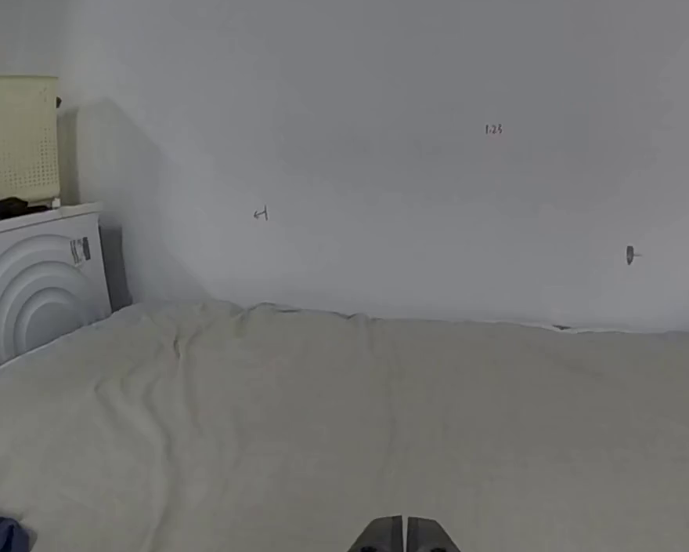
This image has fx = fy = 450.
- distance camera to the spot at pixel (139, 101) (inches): 53.9
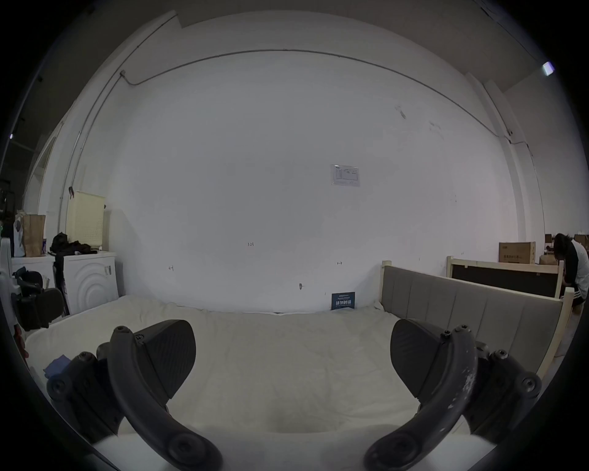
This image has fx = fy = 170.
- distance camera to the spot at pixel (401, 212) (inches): 47.9
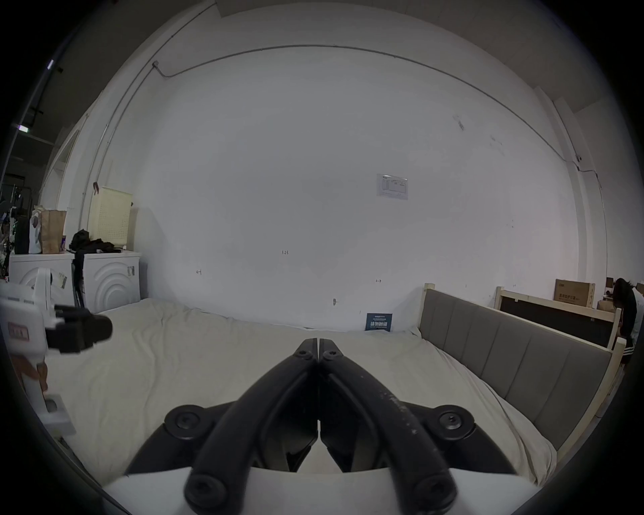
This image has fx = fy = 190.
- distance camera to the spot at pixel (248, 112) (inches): 45.4
